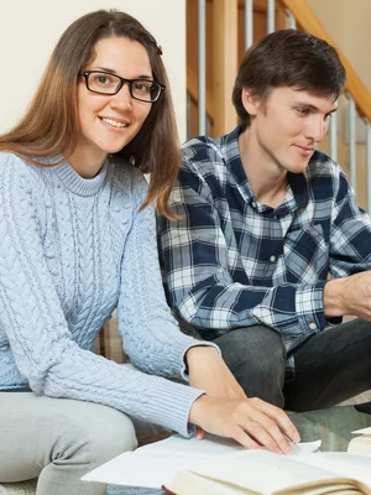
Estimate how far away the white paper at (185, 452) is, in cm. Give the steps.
Edges: (83, 479), (320, 440)
Real span ≈ 28.0 cm
Apparent span = sqrt((320 - 83)^2 + (479 - 440)^2) = 240 px
Focal length ≈ 900 px
Depth = focal length * real span / apparent span = 900 * 28.0 / 240 = 105.0 cm
